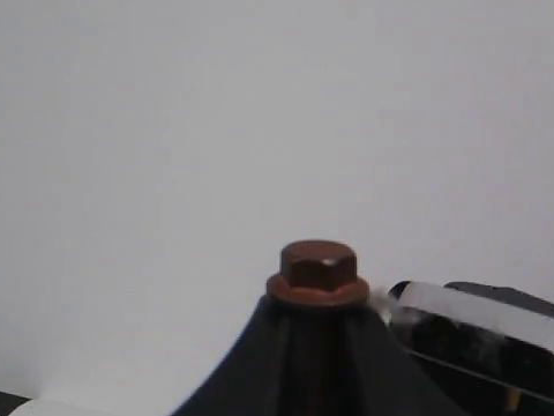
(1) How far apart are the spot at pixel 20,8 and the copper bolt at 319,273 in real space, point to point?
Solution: 666 mm
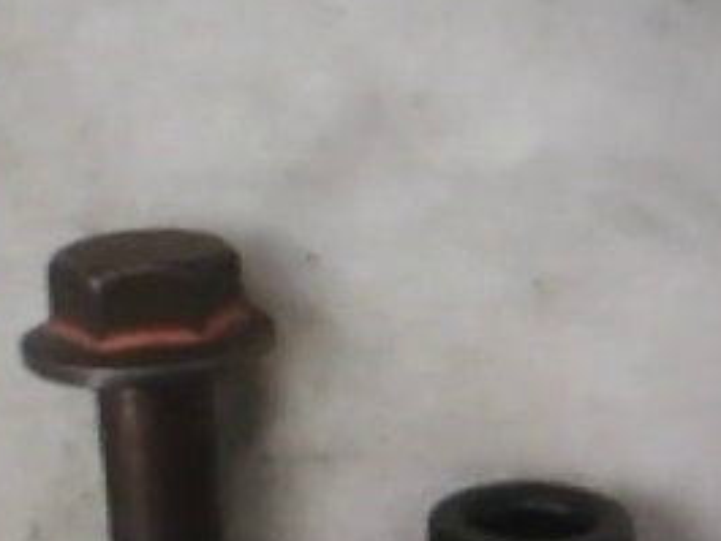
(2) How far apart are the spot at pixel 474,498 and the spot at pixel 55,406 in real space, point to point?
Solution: 41 mm
